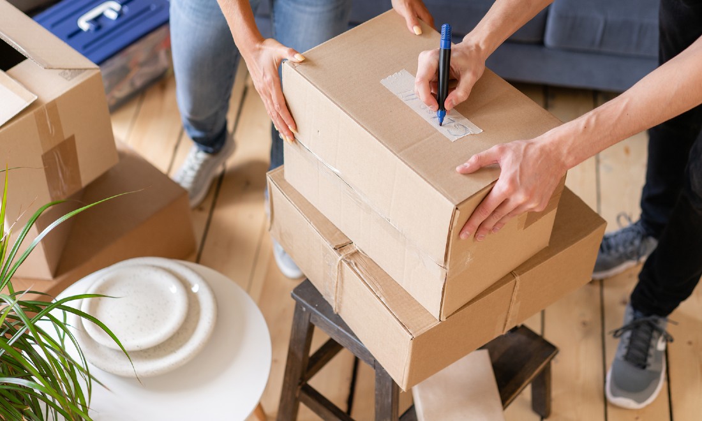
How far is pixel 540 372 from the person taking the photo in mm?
1465

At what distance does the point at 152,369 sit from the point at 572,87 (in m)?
1.65

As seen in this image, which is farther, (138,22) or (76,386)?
(138,22)

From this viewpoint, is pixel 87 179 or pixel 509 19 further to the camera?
pixel 87 179

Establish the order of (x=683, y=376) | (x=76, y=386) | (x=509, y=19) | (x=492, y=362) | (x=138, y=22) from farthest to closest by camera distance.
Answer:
(x=138, y=22)
(x=683, y=376)
(x=492, y=362)
(x=509, y=19)
(x=76, y=386)

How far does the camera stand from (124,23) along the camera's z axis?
209 cm

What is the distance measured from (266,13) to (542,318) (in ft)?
3.69

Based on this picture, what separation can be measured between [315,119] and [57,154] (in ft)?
1.93

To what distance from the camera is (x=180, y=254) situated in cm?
183

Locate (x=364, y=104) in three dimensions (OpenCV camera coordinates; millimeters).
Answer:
(19, -144, 973)

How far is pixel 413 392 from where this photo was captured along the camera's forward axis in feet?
4.27

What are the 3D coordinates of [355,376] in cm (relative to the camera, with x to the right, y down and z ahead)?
(1, 38, 165)

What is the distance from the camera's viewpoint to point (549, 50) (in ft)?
6.72

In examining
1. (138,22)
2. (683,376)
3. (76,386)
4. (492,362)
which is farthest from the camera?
(138,22)

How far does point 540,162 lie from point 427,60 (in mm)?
218

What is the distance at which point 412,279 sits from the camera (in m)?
1.02

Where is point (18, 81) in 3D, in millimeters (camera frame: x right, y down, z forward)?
(-587, -229, 1270)

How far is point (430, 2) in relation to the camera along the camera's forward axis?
195 centimetres

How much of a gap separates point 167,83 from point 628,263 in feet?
4.89

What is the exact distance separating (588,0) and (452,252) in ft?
4.29

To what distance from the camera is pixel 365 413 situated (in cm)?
159

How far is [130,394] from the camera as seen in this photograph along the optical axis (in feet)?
3.84

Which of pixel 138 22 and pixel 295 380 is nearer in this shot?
pixel 295 380
